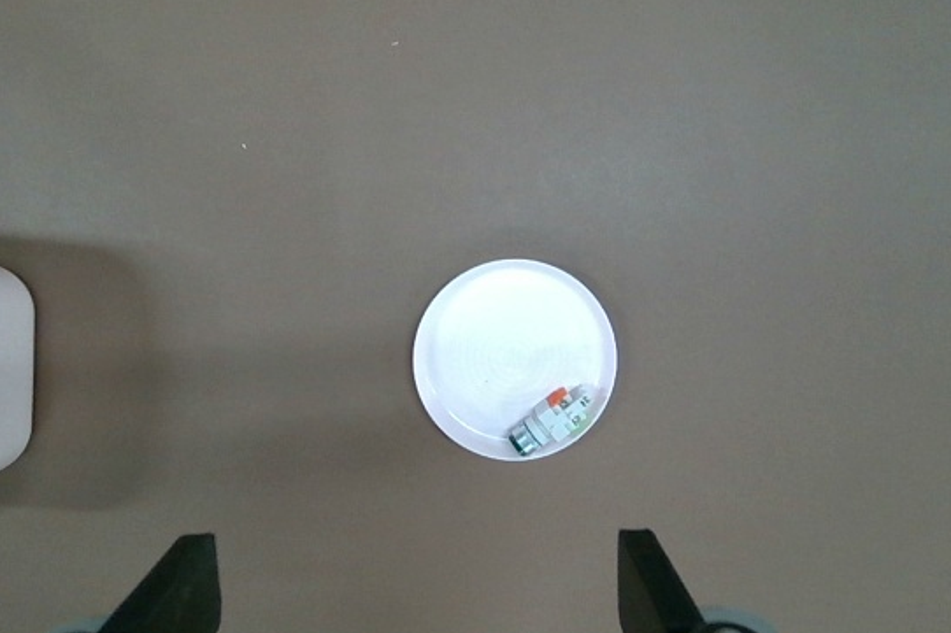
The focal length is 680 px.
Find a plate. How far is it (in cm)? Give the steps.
Pixel: (516, 330)
Edge pixels: (413, 360), (616, 360)
Apparent size = 616 - 413 = 203 px
Real size: about 18.5 cm
Depth = focal length * real size / apparent size = 680 * 18.5 / 203 = 62.0 cm
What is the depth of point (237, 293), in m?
0.637
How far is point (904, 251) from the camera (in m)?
0.616
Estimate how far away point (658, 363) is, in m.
0.629
